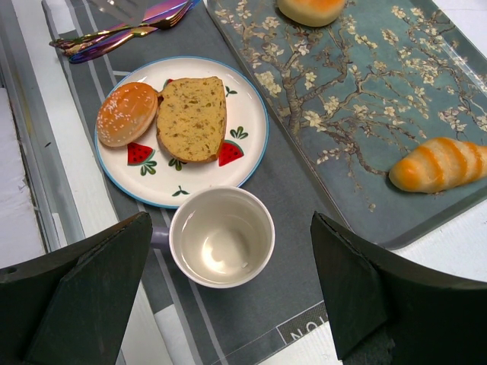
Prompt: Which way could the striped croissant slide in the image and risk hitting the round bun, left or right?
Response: left

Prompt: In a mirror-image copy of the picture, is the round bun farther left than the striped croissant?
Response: no

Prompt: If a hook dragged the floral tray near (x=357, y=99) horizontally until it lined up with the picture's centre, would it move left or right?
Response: left

